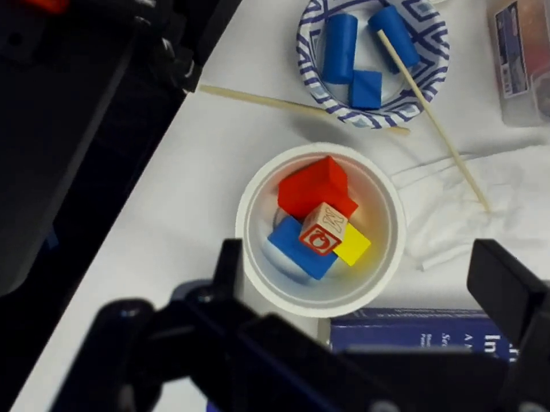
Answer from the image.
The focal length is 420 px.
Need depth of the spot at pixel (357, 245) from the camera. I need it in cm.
40.2cm.
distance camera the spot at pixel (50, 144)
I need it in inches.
9.6in.
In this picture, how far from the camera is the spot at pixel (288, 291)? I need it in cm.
38.5cm.
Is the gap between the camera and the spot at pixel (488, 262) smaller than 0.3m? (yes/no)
Yes.
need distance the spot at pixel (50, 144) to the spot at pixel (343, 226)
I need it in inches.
9.6in.
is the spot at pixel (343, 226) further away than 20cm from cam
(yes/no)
Yes.
